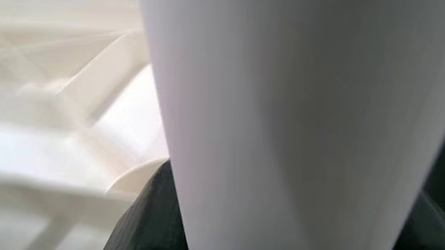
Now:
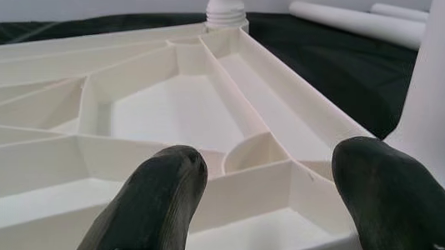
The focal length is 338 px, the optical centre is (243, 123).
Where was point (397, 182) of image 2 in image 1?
on the gripper
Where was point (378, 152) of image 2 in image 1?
on the gripper
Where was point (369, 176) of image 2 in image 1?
on the gripper
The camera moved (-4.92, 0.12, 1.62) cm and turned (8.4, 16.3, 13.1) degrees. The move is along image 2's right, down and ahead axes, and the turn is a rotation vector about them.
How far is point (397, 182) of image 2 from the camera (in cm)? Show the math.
Match in image 1: it moves with the camera, so can't triangulate
Depth by eye ≈ 7.2 cm
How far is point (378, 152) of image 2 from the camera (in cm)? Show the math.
Match in image 1: it moves with the camera, so can't triangulate
Depth by eye ≈ 8.4 cm
